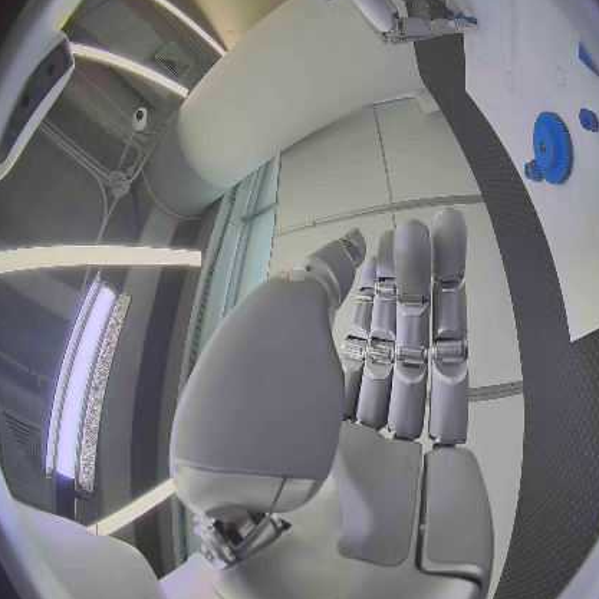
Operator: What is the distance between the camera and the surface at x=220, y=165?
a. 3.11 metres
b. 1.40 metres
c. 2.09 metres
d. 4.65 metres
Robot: b.
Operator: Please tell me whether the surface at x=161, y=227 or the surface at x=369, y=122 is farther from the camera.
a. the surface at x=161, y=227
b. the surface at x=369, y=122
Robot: a.
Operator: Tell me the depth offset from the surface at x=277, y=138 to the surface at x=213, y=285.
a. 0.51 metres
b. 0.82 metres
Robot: a.
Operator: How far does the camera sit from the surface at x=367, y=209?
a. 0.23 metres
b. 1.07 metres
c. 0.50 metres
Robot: b.
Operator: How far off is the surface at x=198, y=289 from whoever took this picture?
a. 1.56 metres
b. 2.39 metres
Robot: a.
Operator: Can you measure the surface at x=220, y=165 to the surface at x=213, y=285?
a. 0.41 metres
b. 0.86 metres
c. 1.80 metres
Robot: b.
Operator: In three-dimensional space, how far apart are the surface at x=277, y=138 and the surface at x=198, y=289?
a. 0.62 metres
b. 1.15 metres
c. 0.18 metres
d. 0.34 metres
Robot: b.
